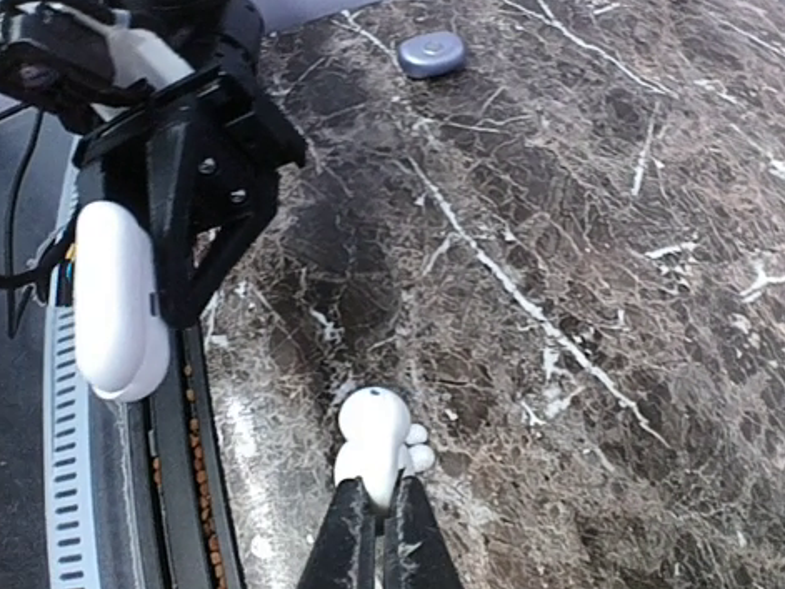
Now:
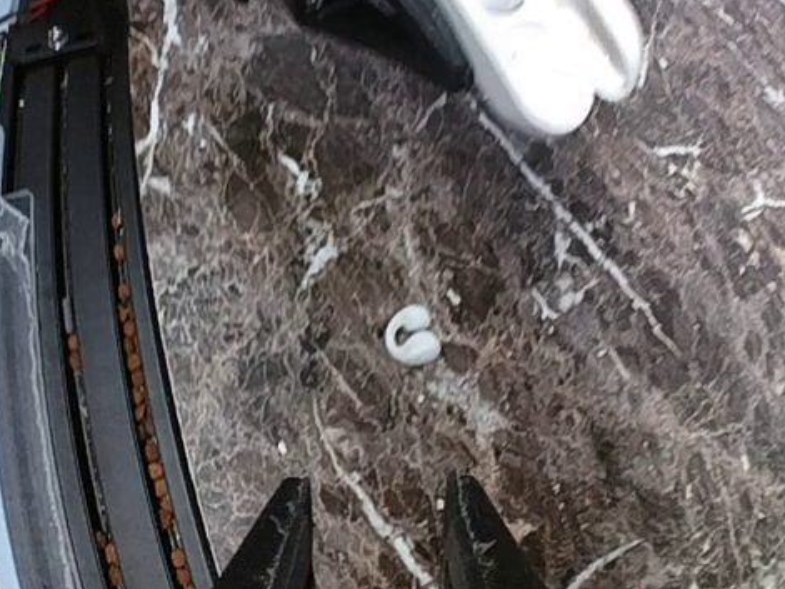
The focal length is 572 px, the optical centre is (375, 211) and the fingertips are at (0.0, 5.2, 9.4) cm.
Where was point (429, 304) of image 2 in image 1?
[430, 421]
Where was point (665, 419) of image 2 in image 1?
[652, 505]
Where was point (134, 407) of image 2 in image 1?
[200, 511]
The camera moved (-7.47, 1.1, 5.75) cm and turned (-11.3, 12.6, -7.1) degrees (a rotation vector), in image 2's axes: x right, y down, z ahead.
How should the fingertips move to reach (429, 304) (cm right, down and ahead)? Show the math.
Match in image 1: (430, 421)
Lens distortion: small
Corrected for the turn = (430, 421) rotated by (11.3, -12.6, 7.1) degrees = (285, 298)
Shift in x = 285 - 429 = -144 px
Pixels from centre = 285 - 375 = -90 px
Depth = (focal length · move right - pixels from centre · move ahead) / shift = (572 · (-7.47) - (-90) · 5.75) / (-144) = (-4272.84 - (-517.5)) / (-144) = -3755.34 / (-144) = 26.1 cm
Right of the camera = (x - centre x) · depth / focal length = (429 - 375) · 26.1 / 572 = 2.5 cm
Down from the camera = (y - centre y) · depth / focal length = (304 - 211) · 26.1 / 572 = 4.2 cm
Offset = (right, down, depth) - fingertips = (2.5, 4.2, 26.1) - (0.0, 5.2, 9.4) = (2.5, -1.0, 16.7) cm
Between the fingers? no
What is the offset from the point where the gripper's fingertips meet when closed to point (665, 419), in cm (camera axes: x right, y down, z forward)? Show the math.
Match in image 1: (652, 505)
Lens distortion: large, but it mostly cancels out here
Corrected for the turn = (652, 505) rotated by (11.3, -12.6, 7.1) degrees = (469, 379)
Shift in x = 469 - 665 = -196 px
Pixels from centre = 469 - 375 = 94 px
Depth = (focal length · move right - pixels from centre · move ahead) / shift = (572 · (-7.47) - 94 · 5.75) / (-196) = (-4272.84 - 540.5) / (-196) = -4813.34 / (-196) = 24.6 cm
Right of the camera ≈ 14.4 cm
Down from the camera ≈ 10.3 cm
Offset = (right, down, depth) - fingertips = (14.4, 10.3, 24.6) - (0.0, 5.2, 9.4) = (14.4, 5.1, 15.2) cm
Between the fingers? no
